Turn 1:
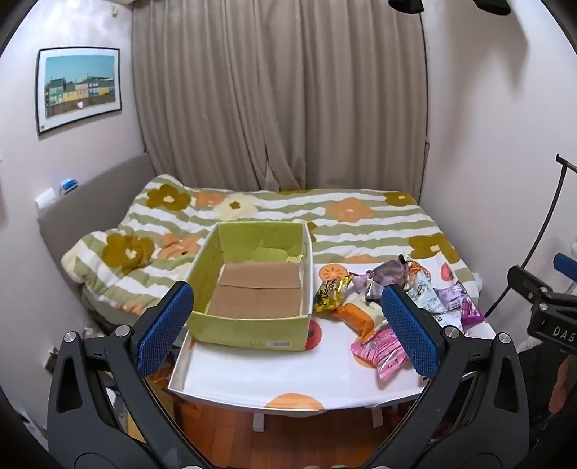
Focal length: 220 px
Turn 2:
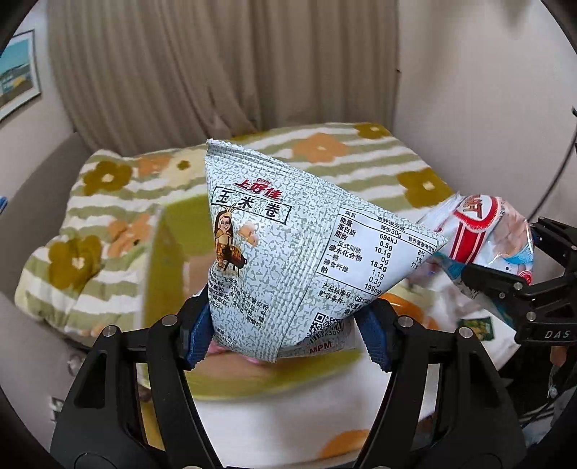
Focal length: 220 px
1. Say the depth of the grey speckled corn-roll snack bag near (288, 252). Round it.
7 cm
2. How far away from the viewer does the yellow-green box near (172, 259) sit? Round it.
35 cm
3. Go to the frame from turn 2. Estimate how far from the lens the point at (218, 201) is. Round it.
9 cm
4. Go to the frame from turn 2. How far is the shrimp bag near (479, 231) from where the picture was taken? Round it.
11 cm
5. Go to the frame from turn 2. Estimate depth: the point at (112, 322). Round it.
46 cm
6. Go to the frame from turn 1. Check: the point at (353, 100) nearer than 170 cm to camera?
yes
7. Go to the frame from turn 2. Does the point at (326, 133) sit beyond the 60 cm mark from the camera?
yes
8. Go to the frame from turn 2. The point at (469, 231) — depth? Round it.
12 cm
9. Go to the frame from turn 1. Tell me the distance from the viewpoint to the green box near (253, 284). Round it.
56 cm
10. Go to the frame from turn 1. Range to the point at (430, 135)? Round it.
125 cm
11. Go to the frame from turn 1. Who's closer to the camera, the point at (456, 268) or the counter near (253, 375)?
the counter near (253, 375)
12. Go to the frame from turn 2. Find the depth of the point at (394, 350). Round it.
6 cm
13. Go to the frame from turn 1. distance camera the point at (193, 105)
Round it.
135 cm
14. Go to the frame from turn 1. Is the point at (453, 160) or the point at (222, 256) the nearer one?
the point at (222, 256)
